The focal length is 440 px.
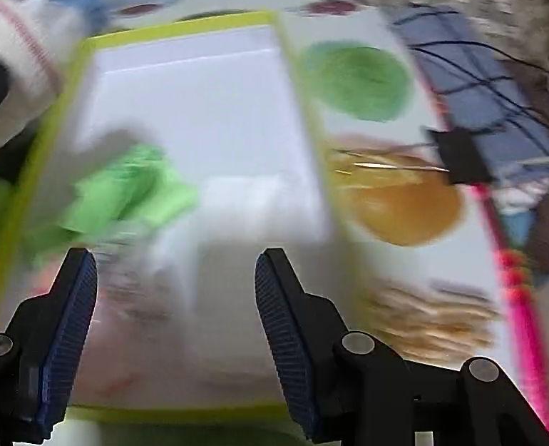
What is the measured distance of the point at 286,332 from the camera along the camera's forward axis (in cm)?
9.8

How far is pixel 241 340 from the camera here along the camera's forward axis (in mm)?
177

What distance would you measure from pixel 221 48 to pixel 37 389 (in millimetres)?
311

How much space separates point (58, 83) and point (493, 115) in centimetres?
58.9

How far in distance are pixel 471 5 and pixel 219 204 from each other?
0.719m

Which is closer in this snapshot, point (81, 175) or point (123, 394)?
point (123, 394)

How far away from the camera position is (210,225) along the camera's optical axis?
0.707ft

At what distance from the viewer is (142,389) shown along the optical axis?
161 mm

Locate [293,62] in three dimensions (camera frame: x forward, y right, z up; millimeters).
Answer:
(265, 14, 100)

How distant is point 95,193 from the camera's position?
0.192 m

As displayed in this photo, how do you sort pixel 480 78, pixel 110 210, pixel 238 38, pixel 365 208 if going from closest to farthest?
1. pixel 110 210
2. pixel 365 208
3. pixel 238 38
4. pixel 480 78

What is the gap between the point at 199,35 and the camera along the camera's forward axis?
1.039ft

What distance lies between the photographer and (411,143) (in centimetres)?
25.6

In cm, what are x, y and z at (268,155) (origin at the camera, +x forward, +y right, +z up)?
(25.3, -0.3, 3.8)

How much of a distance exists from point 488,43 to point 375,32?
1.484ft

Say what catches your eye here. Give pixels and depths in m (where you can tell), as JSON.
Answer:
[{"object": "tray", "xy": [289, 71]}, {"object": "bandage roll", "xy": [4, 43], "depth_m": 0.104}]

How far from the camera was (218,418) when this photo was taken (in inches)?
5.45

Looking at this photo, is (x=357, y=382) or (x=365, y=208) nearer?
(x=357, y=382)
